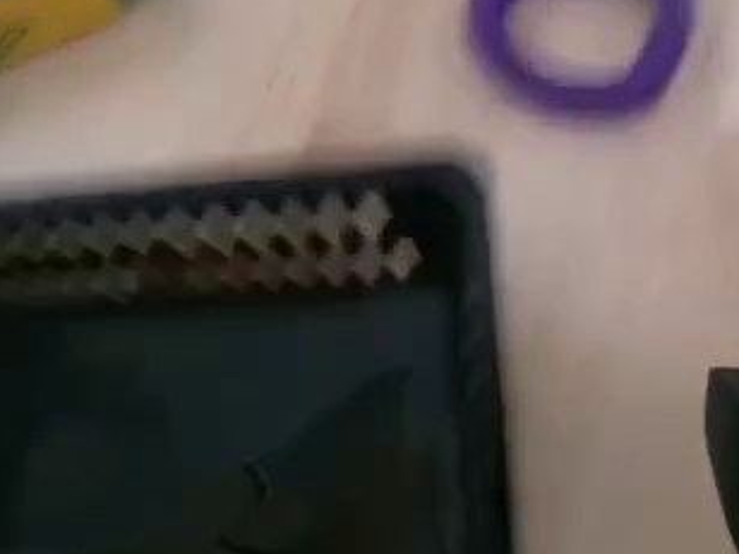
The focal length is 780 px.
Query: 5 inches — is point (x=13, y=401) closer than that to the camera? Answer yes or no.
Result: no
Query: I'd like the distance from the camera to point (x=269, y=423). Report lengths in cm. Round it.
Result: roughly 18 centimeters
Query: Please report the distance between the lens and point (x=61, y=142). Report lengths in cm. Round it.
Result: roughly 21 centimeters
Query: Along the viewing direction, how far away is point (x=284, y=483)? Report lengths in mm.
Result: roughly 74 millimeters
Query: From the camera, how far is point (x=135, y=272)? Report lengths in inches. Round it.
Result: roughly 7 inches
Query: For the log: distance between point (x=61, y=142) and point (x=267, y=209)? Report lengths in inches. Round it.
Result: roughly 4 inches
